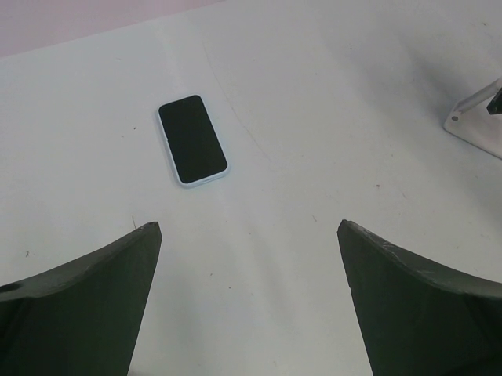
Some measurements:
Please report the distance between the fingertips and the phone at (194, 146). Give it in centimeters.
The phone at (194, 146) is 31.8cm away.
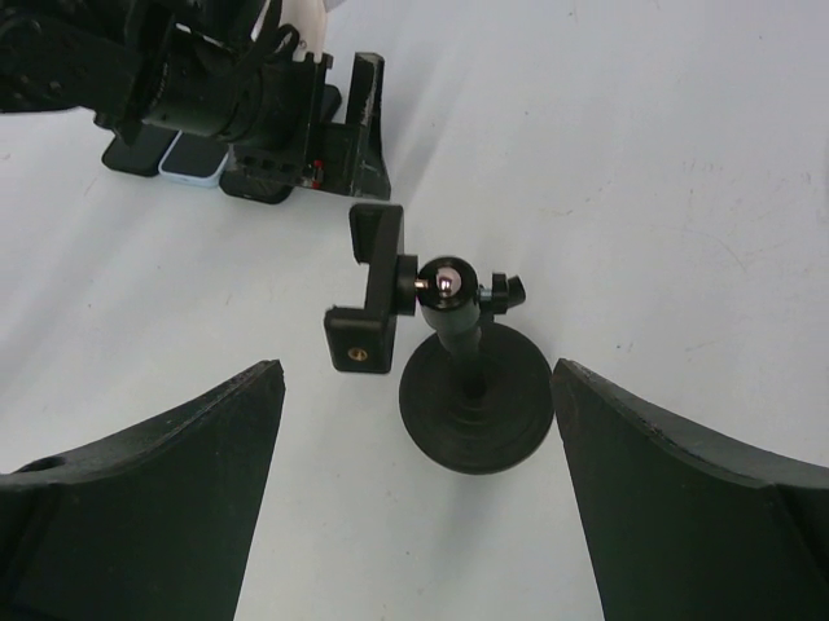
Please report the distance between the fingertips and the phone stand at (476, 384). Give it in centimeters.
The phone stand at (476, 384) is 19.6cm away.
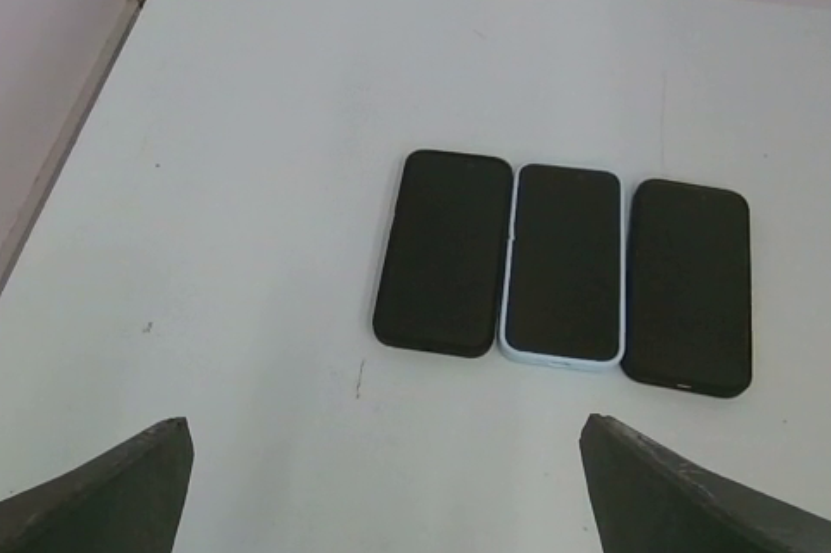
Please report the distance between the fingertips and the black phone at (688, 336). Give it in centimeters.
The black phone at (688, 336) is 31.8cm away.
